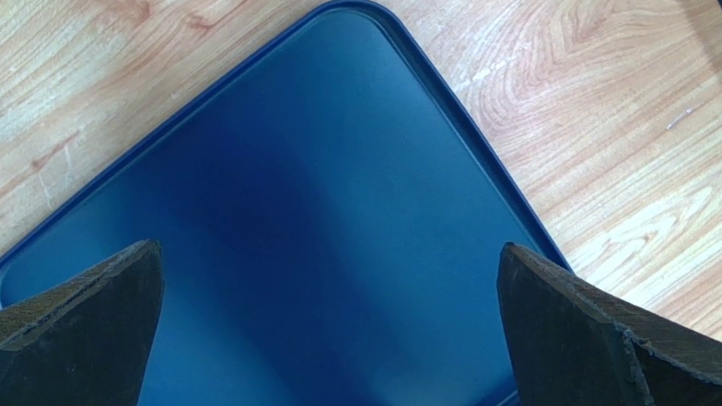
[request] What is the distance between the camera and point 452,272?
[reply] 24.8 centimetres
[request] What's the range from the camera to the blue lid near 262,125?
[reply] 21.8 centimetres
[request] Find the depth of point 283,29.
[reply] 21.2 centimetres
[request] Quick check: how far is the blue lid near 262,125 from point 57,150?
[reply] 7.3 centimetres
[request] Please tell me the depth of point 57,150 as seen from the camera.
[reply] 20.6 centimetres
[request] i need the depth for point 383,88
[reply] 22.3 centimetres
